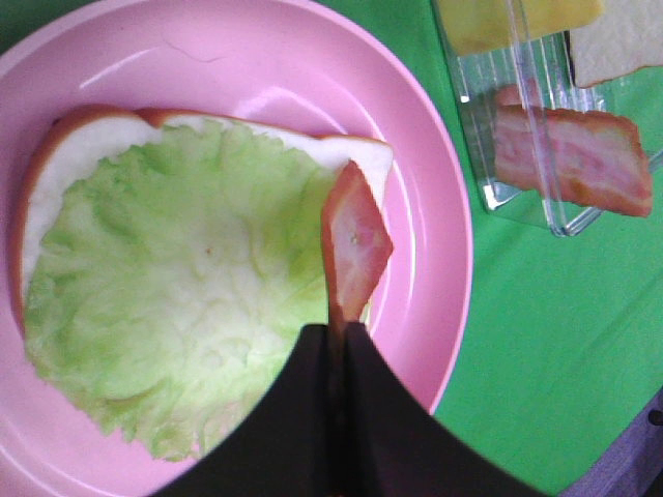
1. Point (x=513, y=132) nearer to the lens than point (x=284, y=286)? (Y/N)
N
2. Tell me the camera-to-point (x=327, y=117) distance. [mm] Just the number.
209
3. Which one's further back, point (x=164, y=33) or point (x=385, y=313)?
point (x=385, y=313)
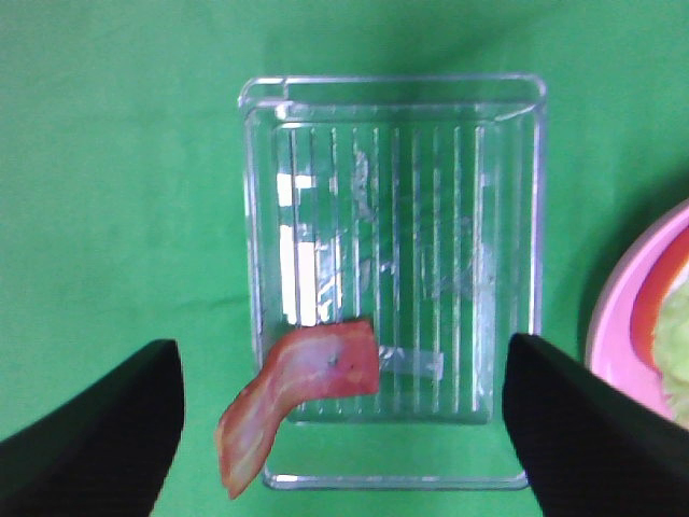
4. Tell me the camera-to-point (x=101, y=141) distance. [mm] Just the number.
281
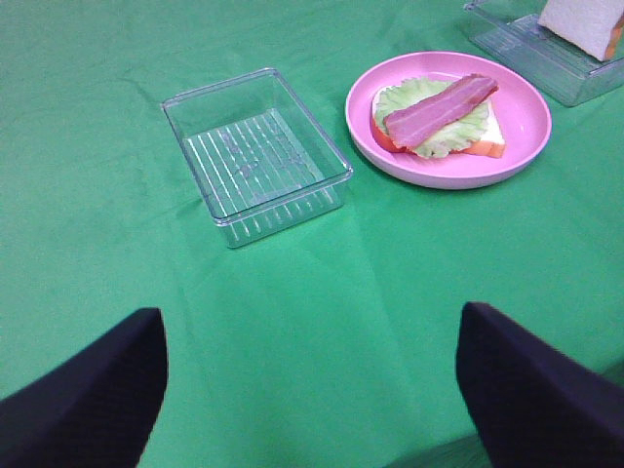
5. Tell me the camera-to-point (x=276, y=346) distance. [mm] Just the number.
380
